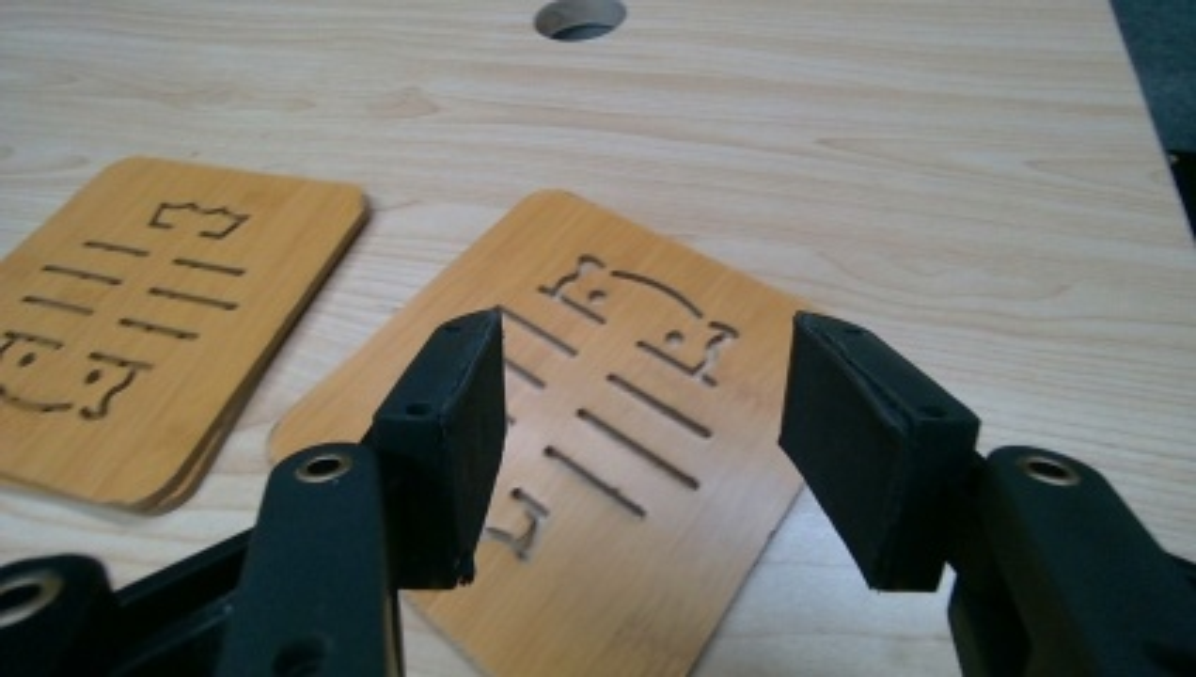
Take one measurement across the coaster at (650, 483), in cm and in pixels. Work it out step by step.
Actual size: about 14.3 cm
Edges: (421, 607), (755, 280)
Size in the image = sqrt((755 - 421)^2 + (607 - 280)^2) = 467 px
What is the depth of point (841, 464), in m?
0.09
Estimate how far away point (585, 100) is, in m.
0.28
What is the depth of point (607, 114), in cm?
27.3
